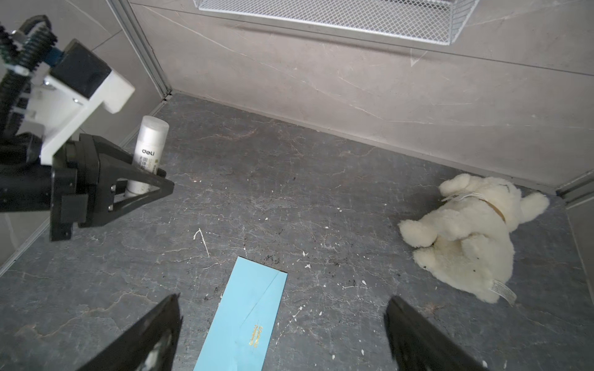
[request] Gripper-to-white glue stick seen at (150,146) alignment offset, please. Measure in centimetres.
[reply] 14.3 cm left, then 2.1 cm up
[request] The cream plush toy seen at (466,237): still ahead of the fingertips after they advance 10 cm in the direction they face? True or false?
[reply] True
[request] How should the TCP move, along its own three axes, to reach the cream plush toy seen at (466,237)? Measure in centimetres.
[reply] 29.6 cm right, then 13.2 cm down, then 19.8 cm forward
